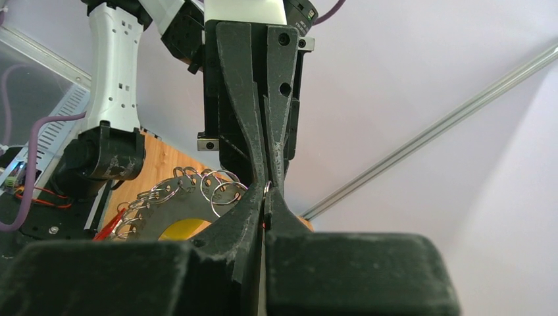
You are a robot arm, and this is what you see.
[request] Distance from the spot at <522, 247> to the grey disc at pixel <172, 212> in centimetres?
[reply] 81.6
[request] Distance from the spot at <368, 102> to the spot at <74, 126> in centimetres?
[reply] 71.0
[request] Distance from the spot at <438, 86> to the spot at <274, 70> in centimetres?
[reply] 81.0
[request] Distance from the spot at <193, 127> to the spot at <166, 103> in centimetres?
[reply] 9.5
